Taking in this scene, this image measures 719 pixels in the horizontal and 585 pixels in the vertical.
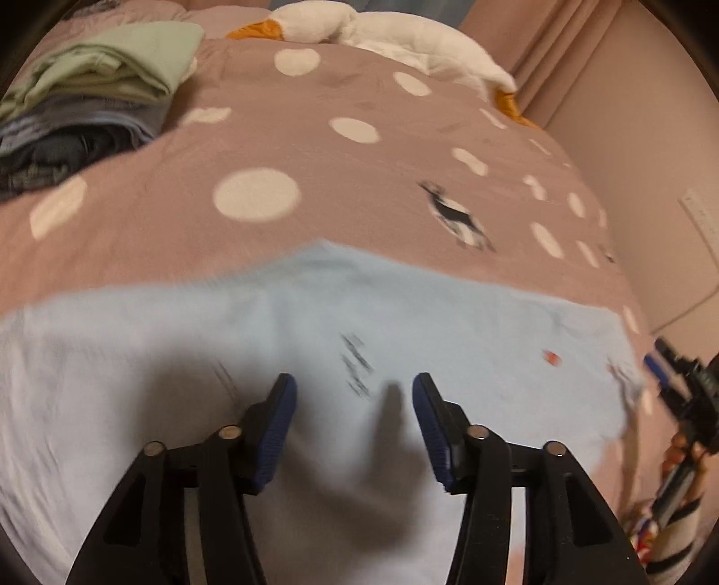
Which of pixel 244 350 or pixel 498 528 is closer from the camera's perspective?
pixel 498 528

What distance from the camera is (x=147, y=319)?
4.58 inches

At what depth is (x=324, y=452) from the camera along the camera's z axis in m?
0.119

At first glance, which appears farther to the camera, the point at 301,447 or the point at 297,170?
the point at 297,170

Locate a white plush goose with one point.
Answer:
(382, 35)

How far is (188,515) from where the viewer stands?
8.0 cm

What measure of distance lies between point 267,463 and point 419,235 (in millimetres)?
214

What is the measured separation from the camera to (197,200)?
0.570ft

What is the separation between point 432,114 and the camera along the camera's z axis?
37.5 cm

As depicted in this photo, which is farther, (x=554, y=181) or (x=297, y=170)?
(x=554, y=181)

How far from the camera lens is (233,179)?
19.6 cm

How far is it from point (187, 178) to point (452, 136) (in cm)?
41.2

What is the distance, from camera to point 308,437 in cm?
12.1

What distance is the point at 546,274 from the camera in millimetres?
297

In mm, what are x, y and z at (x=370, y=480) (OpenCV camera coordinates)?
(5, 85, 119)

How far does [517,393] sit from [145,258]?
0.278 meters

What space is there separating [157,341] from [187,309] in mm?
24

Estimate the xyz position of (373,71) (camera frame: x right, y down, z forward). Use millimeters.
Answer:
(22, -380, 329)
